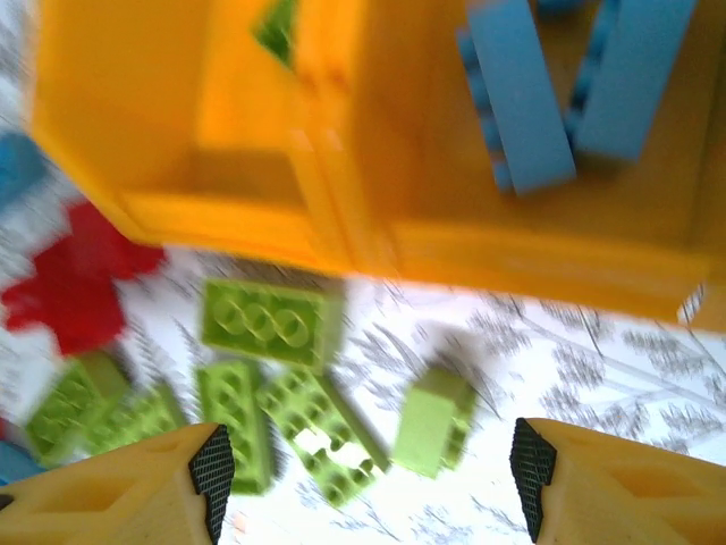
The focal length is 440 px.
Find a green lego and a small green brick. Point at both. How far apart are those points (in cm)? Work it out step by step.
Green lego: at (230, 385), depth: about 21.2 cm
Small green brick: at (338, 451), depth: about 19.2 cm
Difference in the image plane: about 5.8 cm
Depth difference = 21.2 - 19.2 = 2.0 cm
Total distance = sqrt(difference in the image plane^2 + depth difference^2) = sqrt(5.8^2 + 2.0^2) = 6.1 cm
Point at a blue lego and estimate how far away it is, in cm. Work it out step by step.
Position in the image: (636, 39)
Edges: (584, 58), (666, 85)
Size in the image = sqrt((666 - 584)^2 + (85 - 58)^2) = 86 px
True size: about 2.5 cm
Depth = focal length * true size / size in the image = 440 * 2.5 / 86 = 12.8 cm
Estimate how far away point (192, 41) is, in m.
0.21
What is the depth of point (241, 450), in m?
0.21
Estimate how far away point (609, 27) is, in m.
0.13
